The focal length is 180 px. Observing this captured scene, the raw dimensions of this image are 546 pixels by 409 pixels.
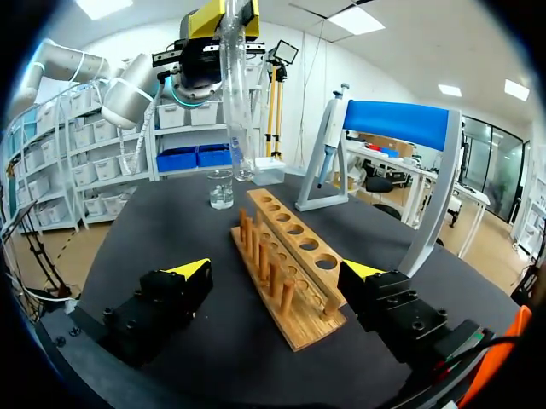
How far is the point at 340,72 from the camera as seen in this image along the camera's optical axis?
245.5 centimetres

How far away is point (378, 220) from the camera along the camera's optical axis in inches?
15.55

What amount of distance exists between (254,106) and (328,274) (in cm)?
217.9

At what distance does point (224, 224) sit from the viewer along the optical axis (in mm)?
365

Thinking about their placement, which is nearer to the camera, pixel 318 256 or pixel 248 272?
pixel 318 256

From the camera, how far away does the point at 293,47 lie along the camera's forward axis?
4.294ft

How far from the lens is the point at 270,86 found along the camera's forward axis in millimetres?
1658

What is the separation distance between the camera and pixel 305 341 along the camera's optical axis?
0.137 m

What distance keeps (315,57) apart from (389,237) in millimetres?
3019

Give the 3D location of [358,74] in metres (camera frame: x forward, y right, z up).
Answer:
(2.614, 1.598, 2.424)

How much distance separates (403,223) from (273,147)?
1922 millimetres

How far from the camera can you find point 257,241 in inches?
8.82

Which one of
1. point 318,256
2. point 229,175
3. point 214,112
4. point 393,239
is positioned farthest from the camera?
point 214,112

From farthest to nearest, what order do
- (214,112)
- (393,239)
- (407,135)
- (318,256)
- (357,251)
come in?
(214,112) → (393,239) → (357,251) → (407,135) → (318,256)

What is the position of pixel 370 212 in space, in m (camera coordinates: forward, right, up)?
(0.433, 0.250, -0.036)

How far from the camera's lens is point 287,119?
2.427 metres

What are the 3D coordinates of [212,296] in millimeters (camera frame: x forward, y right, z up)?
(200, -83, -128)

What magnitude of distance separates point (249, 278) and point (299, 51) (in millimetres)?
3005

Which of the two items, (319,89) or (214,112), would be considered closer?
(214,112)

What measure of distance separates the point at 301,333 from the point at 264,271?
91 millimetres

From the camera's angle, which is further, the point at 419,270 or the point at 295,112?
the point at 295,112

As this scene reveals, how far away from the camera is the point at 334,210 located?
43.7 centimetres

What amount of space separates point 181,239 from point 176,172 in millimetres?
1542
